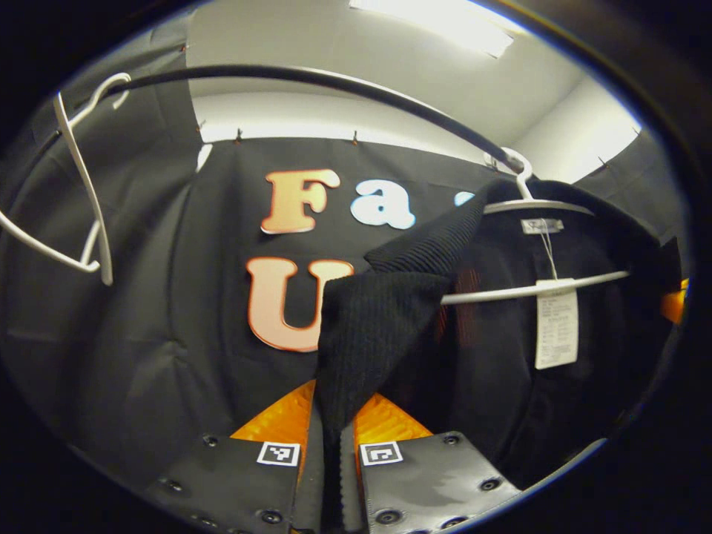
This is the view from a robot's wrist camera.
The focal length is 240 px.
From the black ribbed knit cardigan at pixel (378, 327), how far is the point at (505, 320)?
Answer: ~0.125 m
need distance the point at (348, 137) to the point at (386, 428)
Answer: ~1.324 m
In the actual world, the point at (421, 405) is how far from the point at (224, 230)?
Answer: ~0.842 m
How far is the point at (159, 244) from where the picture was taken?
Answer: ~0.578 m
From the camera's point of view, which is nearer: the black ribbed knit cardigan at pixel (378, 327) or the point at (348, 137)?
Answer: The black ribbed knit cardigan at pixel (378, 327)
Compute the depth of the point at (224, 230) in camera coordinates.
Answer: ~0.751 m
